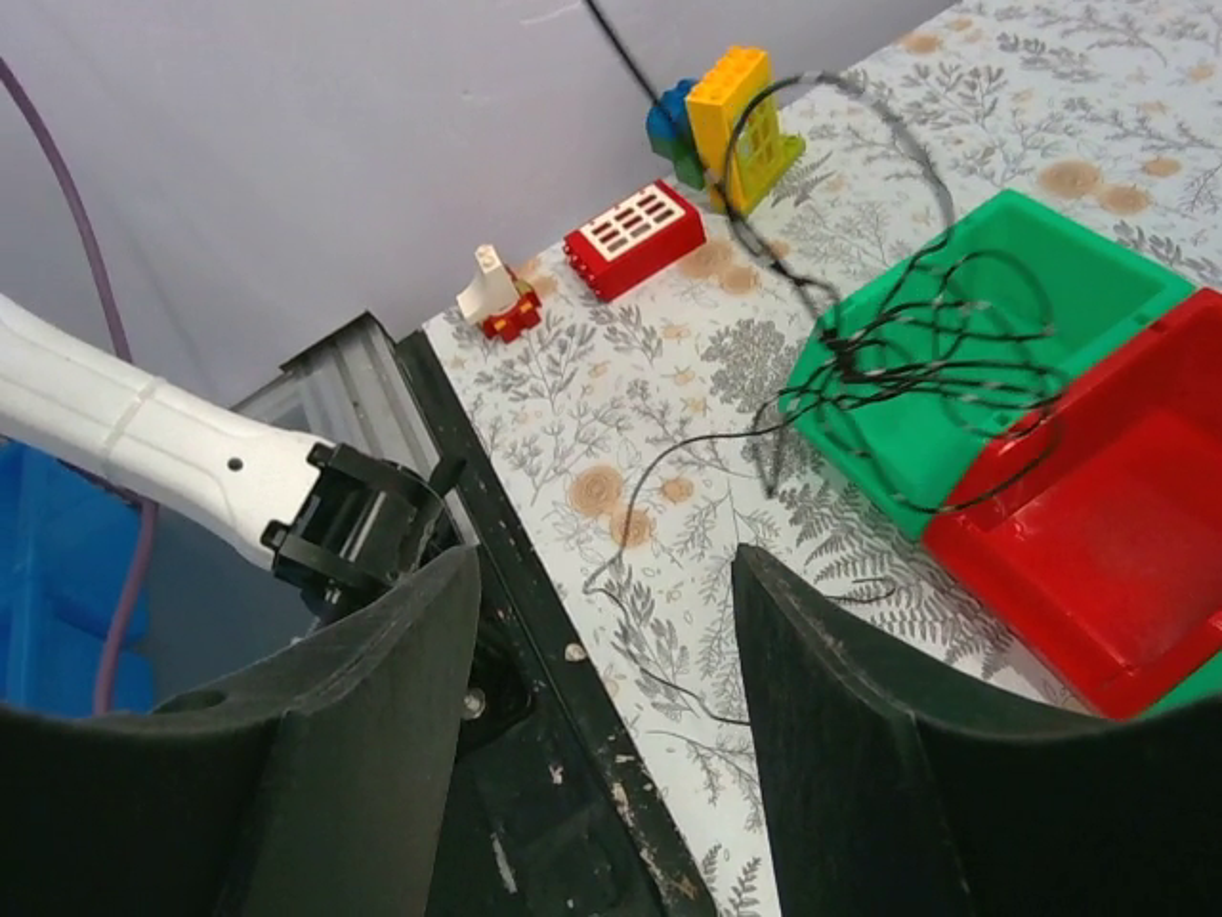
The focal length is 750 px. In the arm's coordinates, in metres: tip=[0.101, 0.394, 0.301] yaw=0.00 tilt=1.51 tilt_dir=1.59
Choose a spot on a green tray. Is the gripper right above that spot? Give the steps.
Green tray: at (1104, 291)
Going straight down, the gripper lands at: (786, 830)
Error right in the image: about 0.215 m
Error up in the image: about 0.247 m
Image right, in the arm's axes = (cos(yaw), sin(yaw)) = (cos(0.00), sin(0.00)) = (1.000, 0.000)
Image up, in the arm's axes = (-sin(yaw), cos(yaw)) = (0.000, 1.000)
Move = error right * image right + error up * image up = 0.215 * (1.000, 0.000) + 0.247 * (0.000, 1.000) = (0.215, 0.247) m
Goal = tip + move = (0.101, 0.394) + (0.215, 0.247) = (0.316, 0.641) m
Length of the move = sqrt(0.215^2 + 0.247^2) = 0.327 m
Lined up (within 0.02 m)? 0.327 >= 0.02, so no
